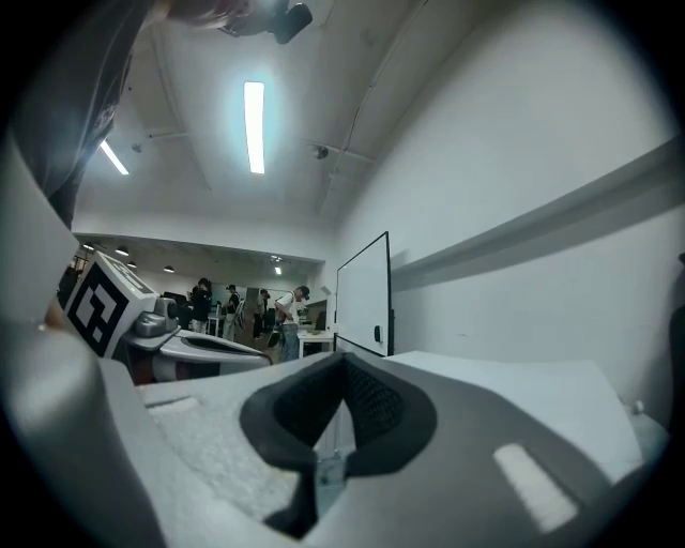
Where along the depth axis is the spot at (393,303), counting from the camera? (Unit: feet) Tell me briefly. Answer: Around 5.0 ft.
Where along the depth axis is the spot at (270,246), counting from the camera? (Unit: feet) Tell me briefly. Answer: Around 9.6 ft.
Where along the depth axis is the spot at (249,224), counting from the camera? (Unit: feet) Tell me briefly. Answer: Around 9.4 ft.
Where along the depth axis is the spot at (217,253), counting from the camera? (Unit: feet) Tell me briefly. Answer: Around 15.1 ft.
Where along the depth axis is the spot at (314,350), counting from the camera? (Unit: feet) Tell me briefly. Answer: Around 9.9 ft.
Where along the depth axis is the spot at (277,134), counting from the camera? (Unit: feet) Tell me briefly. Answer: Around 5.5 ft.
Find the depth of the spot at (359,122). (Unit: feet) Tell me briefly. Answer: Depth: 4.8 ft.
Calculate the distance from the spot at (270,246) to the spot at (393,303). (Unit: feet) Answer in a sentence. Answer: That's roughly 8.1 ft.
